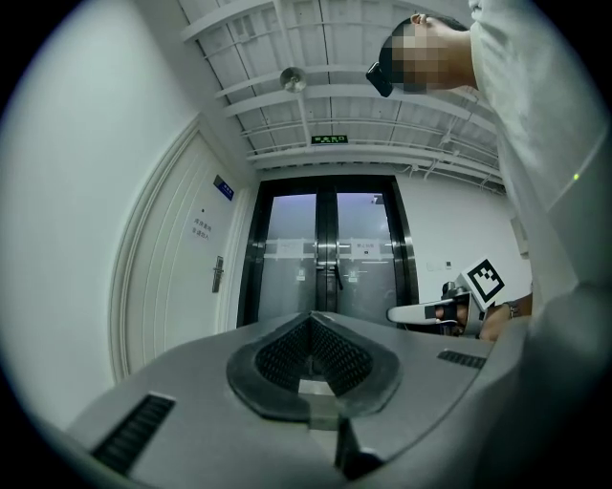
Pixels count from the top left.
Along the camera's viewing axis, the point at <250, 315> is 1.48 metres out.
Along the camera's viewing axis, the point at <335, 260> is 1.53 metres out.
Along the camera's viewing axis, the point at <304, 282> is 1.53 metres out.
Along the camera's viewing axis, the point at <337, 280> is 1.44 metres out.
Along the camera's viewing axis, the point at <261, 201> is 1.87 metres out.
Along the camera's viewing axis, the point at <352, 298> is 1.38 metres out.
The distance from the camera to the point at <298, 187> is 1.95 metres.
